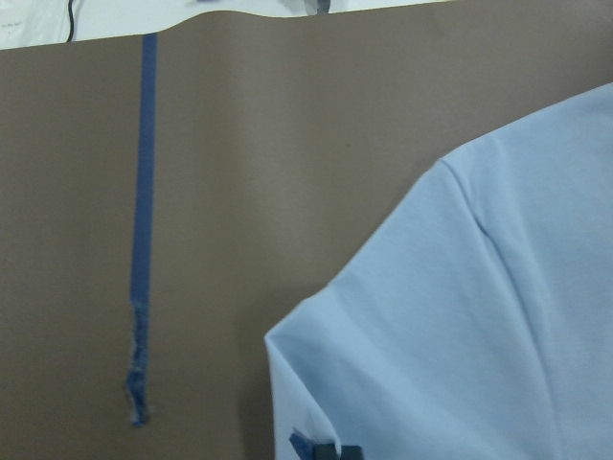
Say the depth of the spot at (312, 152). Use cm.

26.9 centimeters

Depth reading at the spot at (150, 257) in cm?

24.0 centimeters

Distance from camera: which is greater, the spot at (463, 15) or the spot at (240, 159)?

The spot at (463, 15)

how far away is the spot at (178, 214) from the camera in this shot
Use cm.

25.1 centimeters

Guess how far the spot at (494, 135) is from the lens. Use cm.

27.1 centimeters

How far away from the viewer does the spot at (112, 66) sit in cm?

30.1 centimeters

